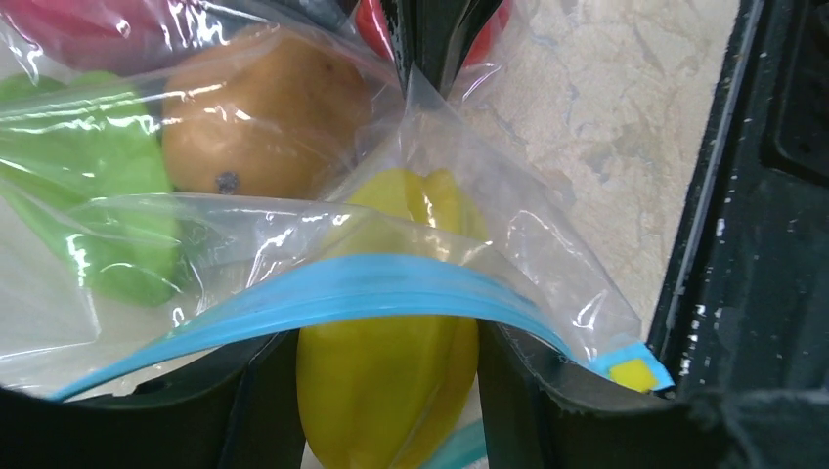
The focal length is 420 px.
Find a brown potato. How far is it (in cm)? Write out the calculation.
Pixel: (269, 100)
Edges: (163, 104), (369, 118)
Span in the image = √((369 − 163)² + (118 − 104)²) = 206 px
Physical span ≈ 6.6 cm
Distance from the camera = focal length × physical span ÷ span in the image = 420 × 6.6 ÷ 206 = 13.5 cm
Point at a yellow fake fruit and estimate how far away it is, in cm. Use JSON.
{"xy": [387, 368], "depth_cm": 10.6}
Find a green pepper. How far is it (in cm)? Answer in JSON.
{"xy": [78, 142], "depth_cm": 12.7}
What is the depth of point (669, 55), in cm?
23.3
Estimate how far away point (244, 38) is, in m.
0.14
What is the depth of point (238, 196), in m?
0.13
